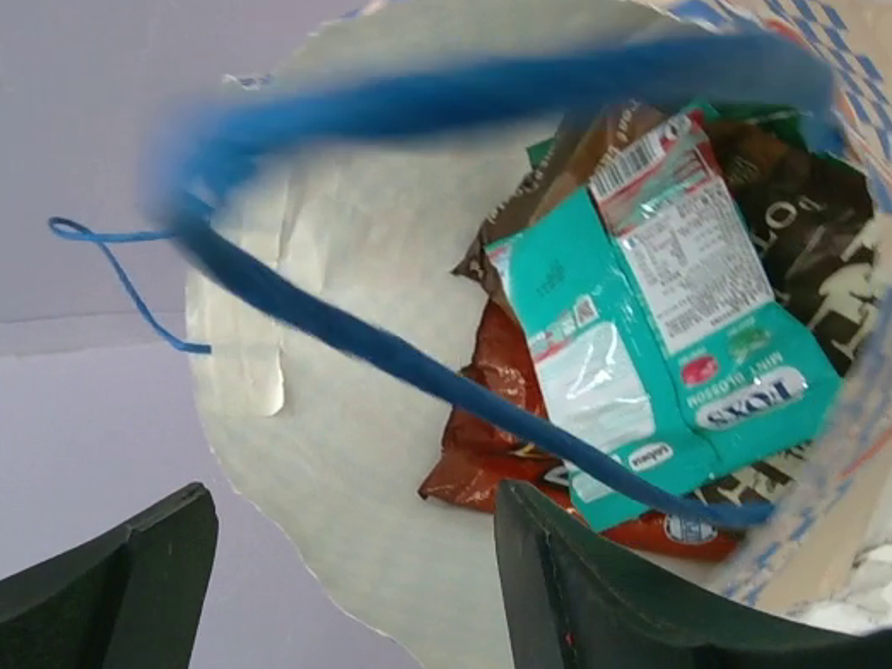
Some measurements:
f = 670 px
Question: how much do we shift the wrist sideways to center the fingers on the brown packet near (575, 156)
No need to be exact. Say it as you would aloud.
Answer: right: eleven centimetres

Question: If the gripper moves 33 centimetres in the direction it points, is it still short of the brown packet near (575, 156), or not?
Answer: no

